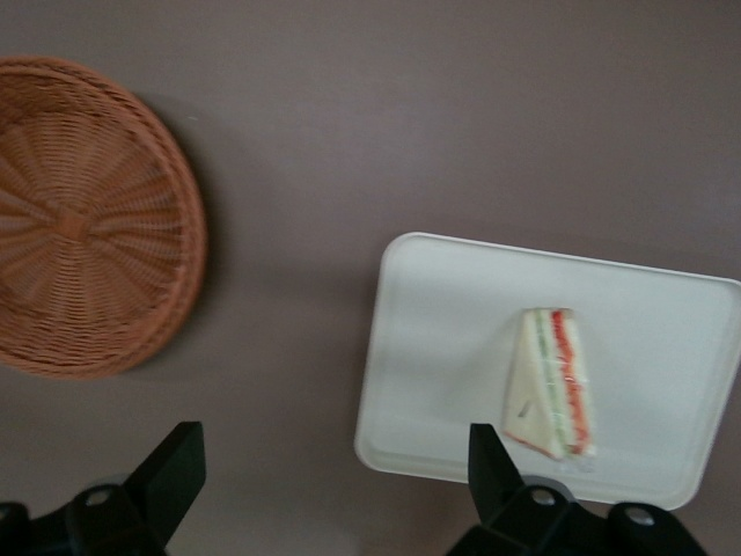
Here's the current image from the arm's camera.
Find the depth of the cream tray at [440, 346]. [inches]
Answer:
Somewhere near 18.6in.
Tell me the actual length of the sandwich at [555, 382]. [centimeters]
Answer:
14.3cm, roughly.
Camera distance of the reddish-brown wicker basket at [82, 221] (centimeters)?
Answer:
Close to 44.4cm.
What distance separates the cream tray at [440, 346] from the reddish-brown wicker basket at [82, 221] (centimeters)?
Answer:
Somewhere around 38.3cm.
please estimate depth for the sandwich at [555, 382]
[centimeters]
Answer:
Estimated at 41.3cm.
